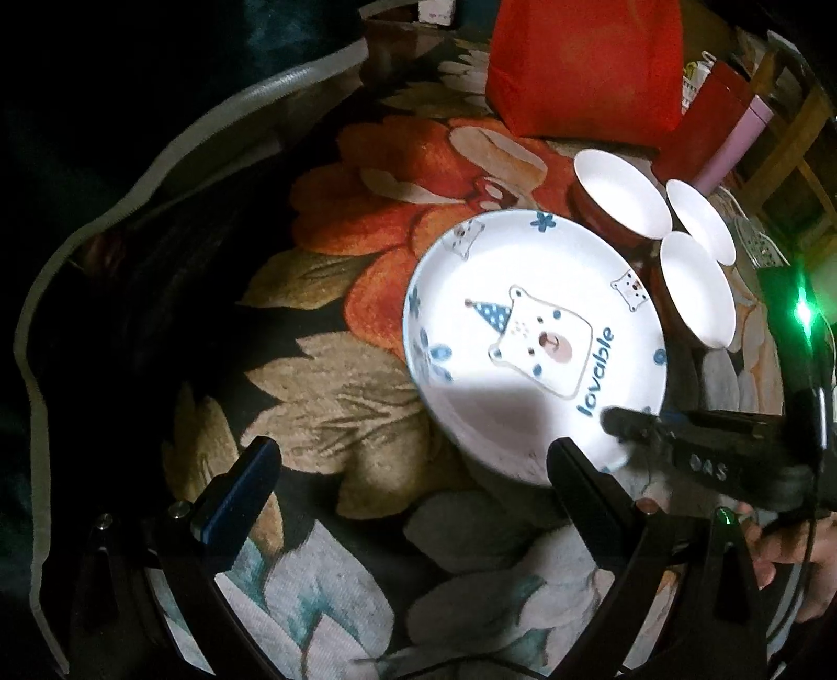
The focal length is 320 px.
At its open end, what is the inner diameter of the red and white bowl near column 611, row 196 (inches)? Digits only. 3.9
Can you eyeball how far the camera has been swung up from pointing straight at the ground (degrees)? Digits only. 20
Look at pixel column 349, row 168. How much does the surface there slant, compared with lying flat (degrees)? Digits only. 0
